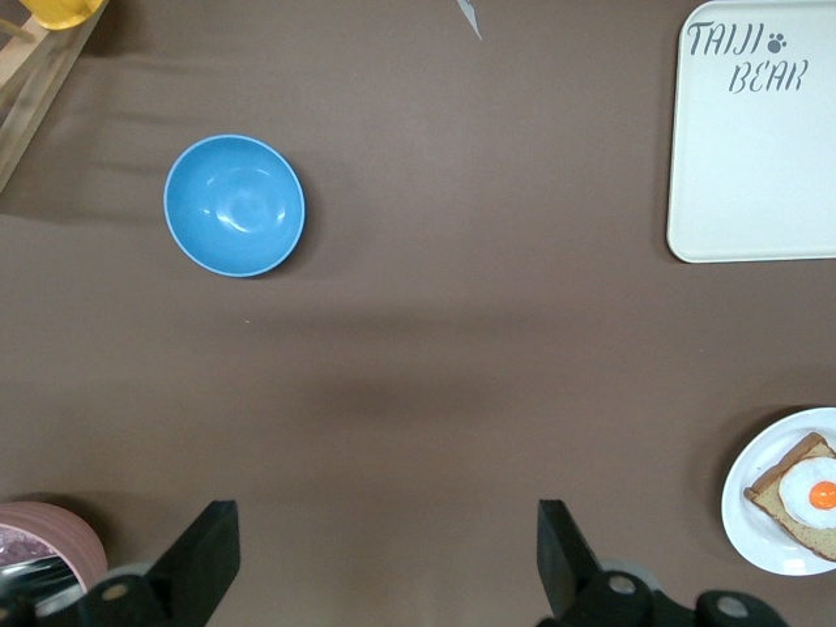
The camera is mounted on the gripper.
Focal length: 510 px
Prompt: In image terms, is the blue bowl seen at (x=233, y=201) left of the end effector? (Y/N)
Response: Y

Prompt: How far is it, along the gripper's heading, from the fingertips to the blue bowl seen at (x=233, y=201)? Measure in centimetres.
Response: 37.9 cm

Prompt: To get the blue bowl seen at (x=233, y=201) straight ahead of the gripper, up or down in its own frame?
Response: up

